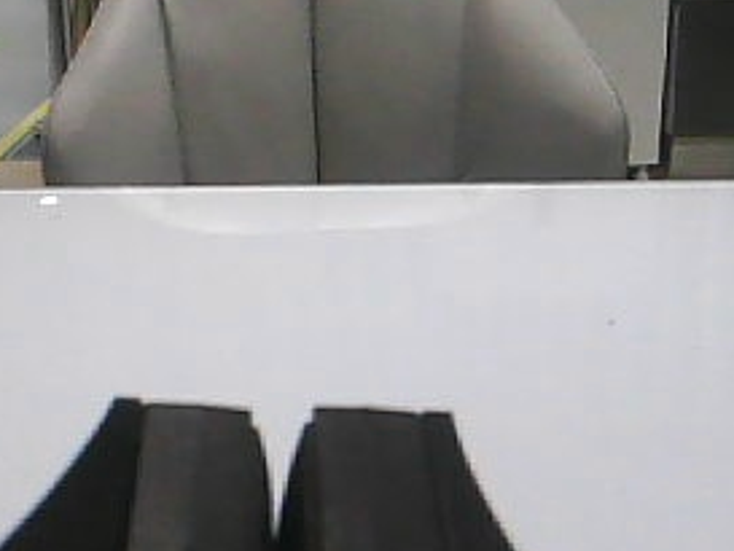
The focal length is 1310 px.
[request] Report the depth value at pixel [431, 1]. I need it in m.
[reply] ~1.181 m.
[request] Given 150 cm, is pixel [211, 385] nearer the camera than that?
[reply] Yes.
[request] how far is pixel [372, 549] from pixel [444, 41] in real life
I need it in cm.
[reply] ~111.2 cm.
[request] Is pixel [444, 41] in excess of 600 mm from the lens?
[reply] Yes.
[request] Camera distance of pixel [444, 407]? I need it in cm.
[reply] ~60.6 cm.
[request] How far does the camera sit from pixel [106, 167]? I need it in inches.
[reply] ~43.1 in.
